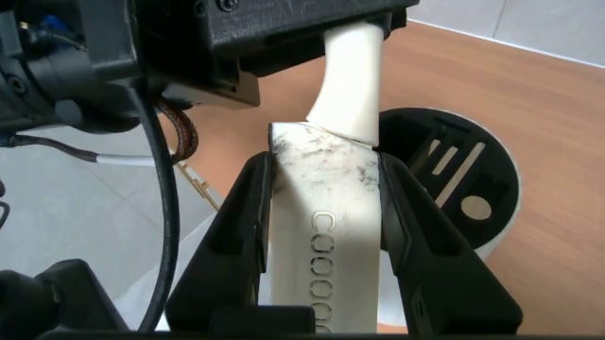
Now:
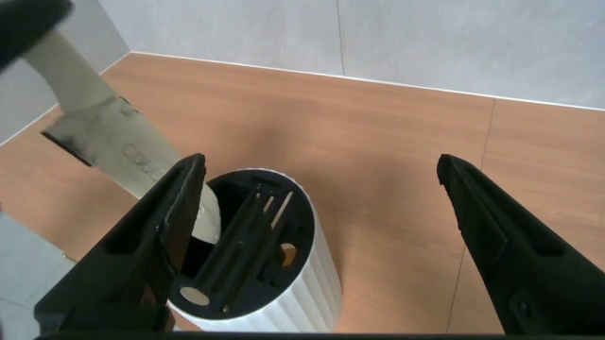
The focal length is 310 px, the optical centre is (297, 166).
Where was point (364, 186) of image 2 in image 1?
hidden
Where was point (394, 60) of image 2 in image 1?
[573, 27]
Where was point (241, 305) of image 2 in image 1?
hidden
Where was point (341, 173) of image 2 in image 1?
hidden
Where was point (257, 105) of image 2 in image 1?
[385, 55]
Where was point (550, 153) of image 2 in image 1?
out of view
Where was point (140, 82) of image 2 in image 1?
hidden
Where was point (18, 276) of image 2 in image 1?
[127, 175]
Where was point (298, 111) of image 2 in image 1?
[432, 70]
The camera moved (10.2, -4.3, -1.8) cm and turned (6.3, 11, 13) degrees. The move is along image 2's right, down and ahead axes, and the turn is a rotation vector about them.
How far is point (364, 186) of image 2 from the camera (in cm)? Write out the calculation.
Match in image 1: hidden, so can't triangulate
Depth ≈ 52.4 cm
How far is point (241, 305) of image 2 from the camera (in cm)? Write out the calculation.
Match in image 1: hidden, so can't triangulate
Depth ≈ 23.2 cm
